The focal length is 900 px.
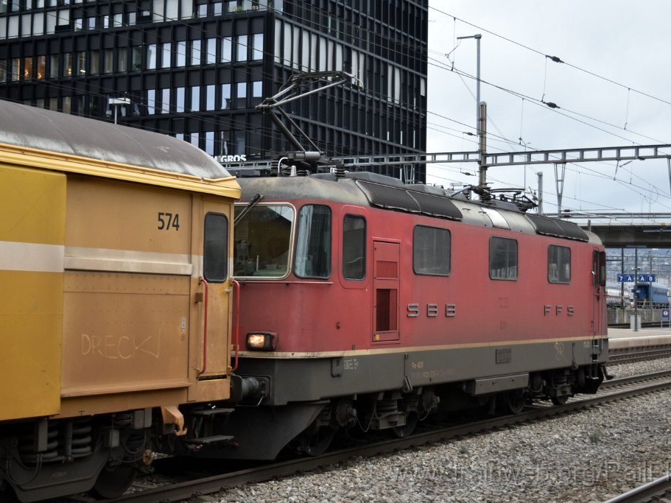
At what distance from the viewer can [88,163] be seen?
775 cm

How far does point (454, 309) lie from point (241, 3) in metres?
41.4

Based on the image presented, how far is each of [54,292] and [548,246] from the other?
11.3 m

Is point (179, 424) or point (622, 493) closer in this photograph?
point (179, 424)

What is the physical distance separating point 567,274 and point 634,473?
6.63m

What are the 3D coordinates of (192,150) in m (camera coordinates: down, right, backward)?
(-1.04, -1.47, -9.31)

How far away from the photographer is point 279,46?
51.3 metres

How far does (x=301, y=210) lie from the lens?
10.9 m

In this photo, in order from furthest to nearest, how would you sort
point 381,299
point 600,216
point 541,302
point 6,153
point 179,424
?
1. point 600,216
2. point 541,302
3. point 381,299
4. point 179,424
5. point 6,153

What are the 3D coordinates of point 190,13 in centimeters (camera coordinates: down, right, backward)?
(-1384, -844, -5263)

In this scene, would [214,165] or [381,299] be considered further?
[381,299]

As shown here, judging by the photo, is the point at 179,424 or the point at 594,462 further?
the point at 594,462

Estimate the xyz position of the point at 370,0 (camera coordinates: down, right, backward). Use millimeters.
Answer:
(-16717, 2305, -60179)

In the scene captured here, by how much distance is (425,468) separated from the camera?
1123 cm

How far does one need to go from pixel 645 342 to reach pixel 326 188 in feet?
90.5

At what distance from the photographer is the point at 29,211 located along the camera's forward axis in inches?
282

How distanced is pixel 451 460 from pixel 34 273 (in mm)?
6539

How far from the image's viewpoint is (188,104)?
173 feet

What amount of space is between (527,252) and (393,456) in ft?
17.8

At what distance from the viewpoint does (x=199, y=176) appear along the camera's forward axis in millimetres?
9013

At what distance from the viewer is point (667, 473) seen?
1133cm

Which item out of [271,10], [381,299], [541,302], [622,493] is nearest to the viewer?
[622,493]

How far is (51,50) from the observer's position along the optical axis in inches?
2179
